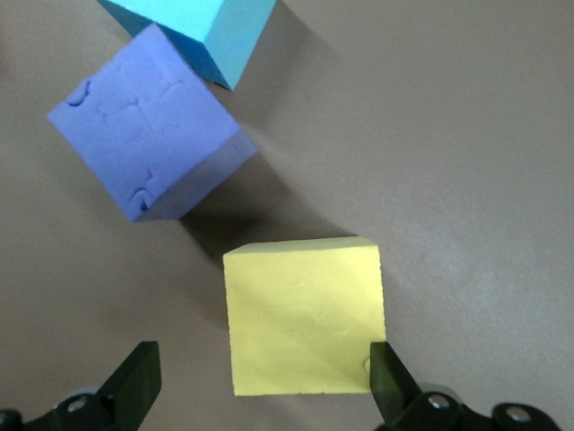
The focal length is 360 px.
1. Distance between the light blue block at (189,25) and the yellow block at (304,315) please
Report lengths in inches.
That's roughly 5.1 inches.
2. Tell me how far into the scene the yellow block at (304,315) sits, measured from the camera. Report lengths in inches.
Depth: 5.6 inches.
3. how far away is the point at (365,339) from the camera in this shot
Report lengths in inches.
I'd say 5.5 inches.
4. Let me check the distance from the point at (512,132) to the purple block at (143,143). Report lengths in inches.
They're about 7.4 inches apart.
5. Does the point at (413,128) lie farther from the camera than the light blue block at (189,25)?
yes
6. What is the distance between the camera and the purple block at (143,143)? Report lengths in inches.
It's 5.9 inches away.
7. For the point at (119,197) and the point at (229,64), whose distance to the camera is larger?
The point at (229,64) is the more distant one.
